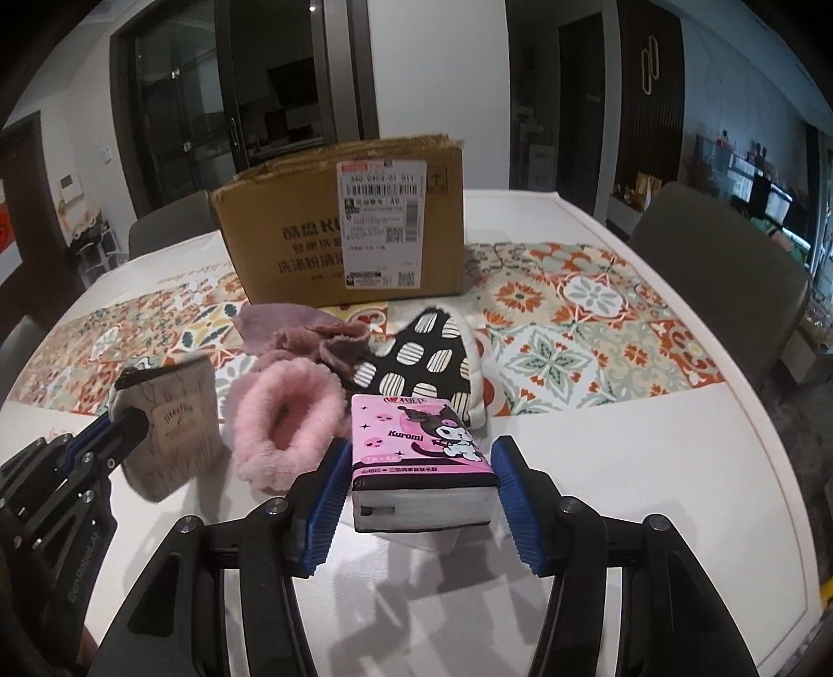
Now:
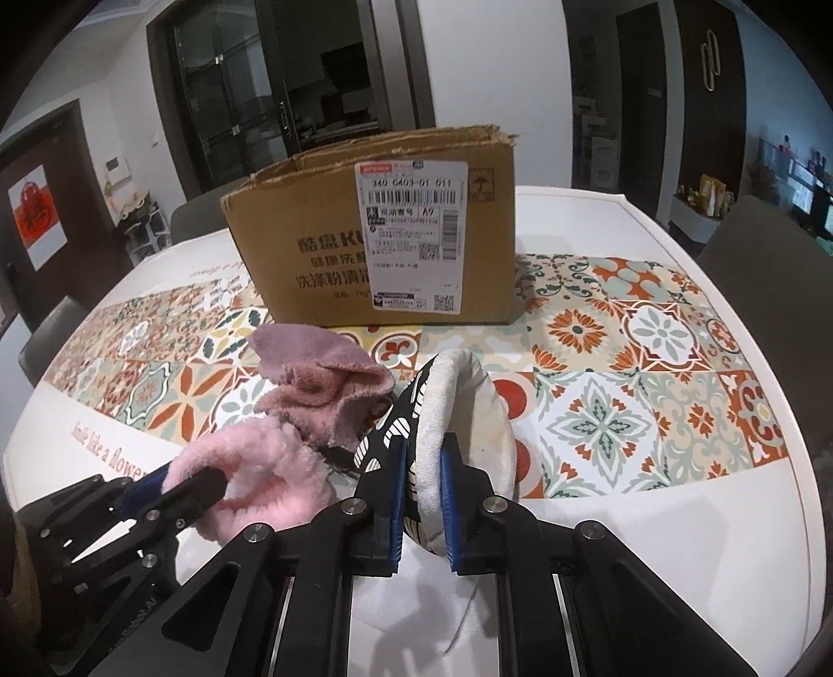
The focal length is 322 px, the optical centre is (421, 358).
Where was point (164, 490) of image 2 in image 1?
moved
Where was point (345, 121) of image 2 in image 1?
[288, 138]
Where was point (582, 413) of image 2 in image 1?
[531, 353]
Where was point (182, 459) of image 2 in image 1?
moved
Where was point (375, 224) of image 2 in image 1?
[351, 213]
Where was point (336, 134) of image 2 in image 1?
[280, 150]
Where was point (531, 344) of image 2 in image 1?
[481, 308]
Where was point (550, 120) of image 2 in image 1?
[489, 129]
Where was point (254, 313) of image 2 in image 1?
[229, 306]
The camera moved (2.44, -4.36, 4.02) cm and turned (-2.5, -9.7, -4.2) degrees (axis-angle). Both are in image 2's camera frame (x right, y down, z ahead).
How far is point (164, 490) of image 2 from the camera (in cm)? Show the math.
Same point in image 1: it moved, so can't triangulate
Estimated depth ≈ 10.2 cm
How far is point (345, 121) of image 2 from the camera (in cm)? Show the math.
Same point in image 1: (288, 138)
Lens distortion: too large to triangulate
Estimated depth ≈ 281.3 cm
